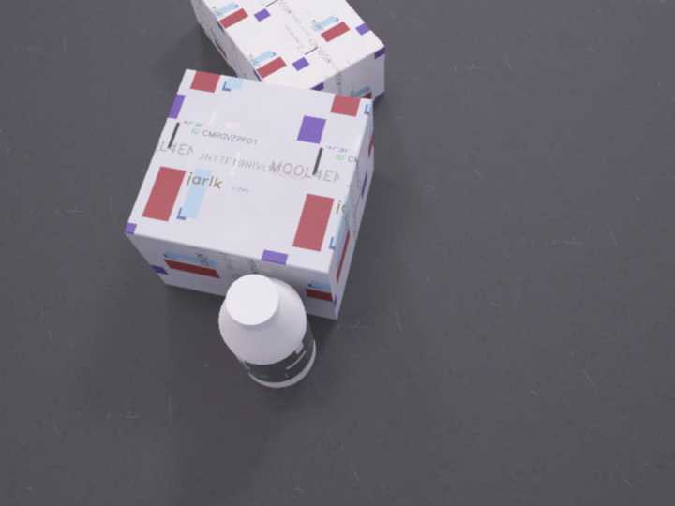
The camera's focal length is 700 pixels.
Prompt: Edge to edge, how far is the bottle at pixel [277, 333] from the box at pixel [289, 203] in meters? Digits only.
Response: 0.005

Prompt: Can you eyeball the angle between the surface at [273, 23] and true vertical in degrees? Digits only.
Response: 90

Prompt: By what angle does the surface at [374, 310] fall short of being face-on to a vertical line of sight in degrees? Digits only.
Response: 0

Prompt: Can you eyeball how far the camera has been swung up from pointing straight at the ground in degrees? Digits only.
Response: 23

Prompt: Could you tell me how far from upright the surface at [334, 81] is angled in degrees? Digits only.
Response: 0

